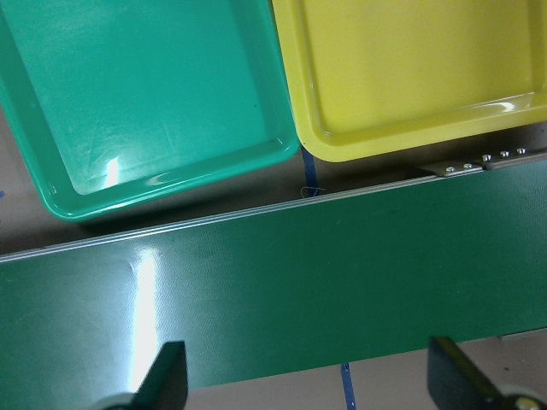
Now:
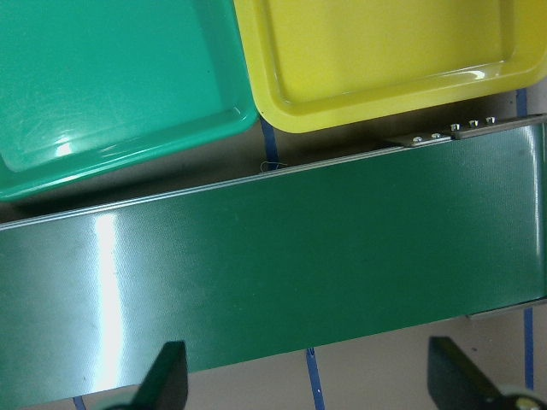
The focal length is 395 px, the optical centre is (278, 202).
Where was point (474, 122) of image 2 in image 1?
[505, 153]
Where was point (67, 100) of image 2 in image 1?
[130, 132]
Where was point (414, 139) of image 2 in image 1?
[447, 169]
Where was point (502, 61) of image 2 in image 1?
[532, 92]
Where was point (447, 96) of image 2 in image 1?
[479, 128]
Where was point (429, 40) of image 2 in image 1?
[461, 74]
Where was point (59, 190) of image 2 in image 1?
[119, 211]
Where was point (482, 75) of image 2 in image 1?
[512, 107]
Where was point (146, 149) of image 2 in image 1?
[198, 177]
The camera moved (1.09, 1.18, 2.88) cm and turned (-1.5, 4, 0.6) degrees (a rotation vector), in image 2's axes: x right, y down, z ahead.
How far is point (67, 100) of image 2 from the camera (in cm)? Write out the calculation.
In image 1: (130, 132)
Lens distortion: small
Without the rotation = (130, 132) rotated by (1.5, -4, -0.6) degrees = (96, 121)
Shift in x = 96 − 67 = 29 px
Pixels from centre = 96 − 278 = -182 px
Depth = (focal length × move right − pixels from centre × move ahead) / shift = (395 × 1.09 − (-182) × 2.88) / 29 = (430.55 − (-524.16)) / 29 = 954.71 / 29 = 32.9 cm
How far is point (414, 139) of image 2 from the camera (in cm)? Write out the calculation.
In image 1: (447, 169)
Lens distortion: small
Without the rotation = (447, 169) rotated by (1.5, -4, -0.6) degrees = (415, 158)
Shift in y = 158 − 139 = 19 px
Pixels from centre = 158 − 202 = -44 px
Depth = (focal length × move down − pixels from centre × move ahead) / shift = (395 × 1.18 − (-44) × 2.88) / 19 = (466.1 − (-126.72)) / 19 = 592.82 / 19 = 31.2 cm
